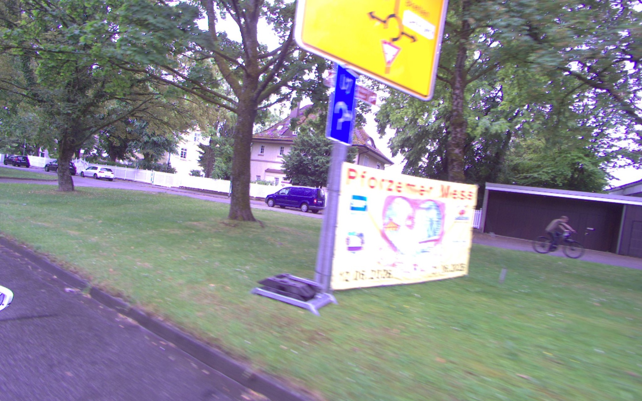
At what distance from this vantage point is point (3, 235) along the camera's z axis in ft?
22.2

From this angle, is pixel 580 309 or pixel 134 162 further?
pixel 134 162

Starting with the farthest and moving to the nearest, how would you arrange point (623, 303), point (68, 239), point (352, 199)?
point (68, 239)
point (623, 303)
point (352, 199)

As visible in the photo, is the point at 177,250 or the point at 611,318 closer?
the point at 611,318

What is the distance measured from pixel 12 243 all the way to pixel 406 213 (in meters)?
7.33

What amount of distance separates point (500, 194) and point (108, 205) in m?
24.2

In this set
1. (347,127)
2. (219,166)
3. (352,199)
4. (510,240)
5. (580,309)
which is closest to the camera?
(347,127)

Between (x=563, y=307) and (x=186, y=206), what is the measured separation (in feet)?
48.0

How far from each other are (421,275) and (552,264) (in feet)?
18.8

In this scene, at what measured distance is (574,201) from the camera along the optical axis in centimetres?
2200

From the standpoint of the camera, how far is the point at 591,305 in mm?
5435

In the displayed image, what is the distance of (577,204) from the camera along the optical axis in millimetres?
21928

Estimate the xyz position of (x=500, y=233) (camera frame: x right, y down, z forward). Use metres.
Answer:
(12.93, 1.70, 23.93)

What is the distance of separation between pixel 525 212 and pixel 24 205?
1082 inches

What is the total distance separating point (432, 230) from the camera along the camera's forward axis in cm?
601

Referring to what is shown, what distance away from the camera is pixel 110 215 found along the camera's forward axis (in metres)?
10.4

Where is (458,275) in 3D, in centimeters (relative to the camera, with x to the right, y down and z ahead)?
(269, 126, 651)

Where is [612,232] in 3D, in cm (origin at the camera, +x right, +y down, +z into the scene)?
(1847, 139, 2105)

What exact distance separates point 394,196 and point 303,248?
342 cm

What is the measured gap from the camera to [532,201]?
23.1 meters

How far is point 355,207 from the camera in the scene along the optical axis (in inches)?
192

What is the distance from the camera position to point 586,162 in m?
24.1

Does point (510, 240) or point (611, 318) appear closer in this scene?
point (611, 318)
